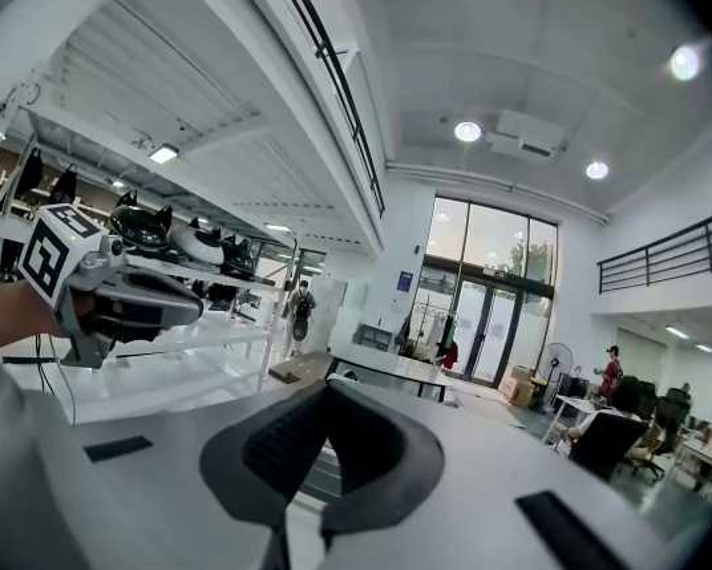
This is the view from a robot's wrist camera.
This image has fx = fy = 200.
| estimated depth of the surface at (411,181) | 4674 mm |
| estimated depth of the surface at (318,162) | 1662 mm |
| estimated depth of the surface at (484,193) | 4199 mm |
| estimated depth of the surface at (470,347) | 4240 mm |
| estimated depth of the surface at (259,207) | 3454 mm |
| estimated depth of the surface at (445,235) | 4594 mm |
